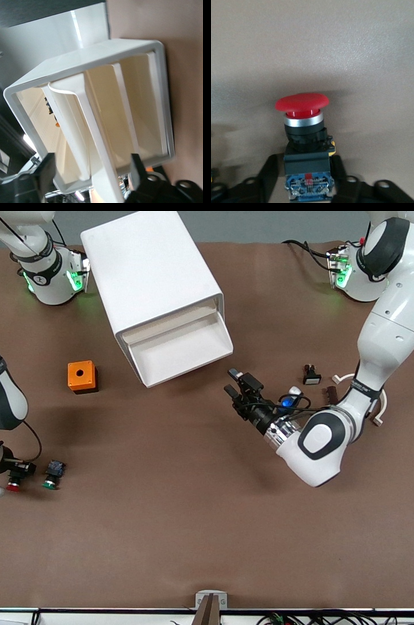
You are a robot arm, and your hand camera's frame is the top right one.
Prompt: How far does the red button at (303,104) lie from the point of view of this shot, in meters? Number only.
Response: 0.123

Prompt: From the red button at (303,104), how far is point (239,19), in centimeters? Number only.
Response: 8.6

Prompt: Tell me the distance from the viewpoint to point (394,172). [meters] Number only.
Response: 0.155

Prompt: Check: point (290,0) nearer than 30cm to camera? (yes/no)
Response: Yes.

